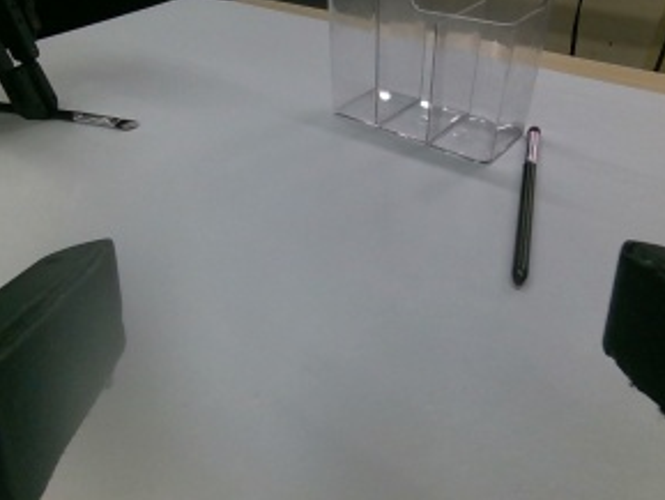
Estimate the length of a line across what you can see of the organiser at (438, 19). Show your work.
Real size ≈ 13.0 cm
Edge pixels: (333, 45), (536, 68)
Size in pixels = √((536 - 333)² + (68 - 45)²) = 204 px
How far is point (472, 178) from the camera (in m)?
0.298
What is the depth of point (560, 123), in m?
0.347
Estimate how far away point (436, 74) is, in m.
0.296
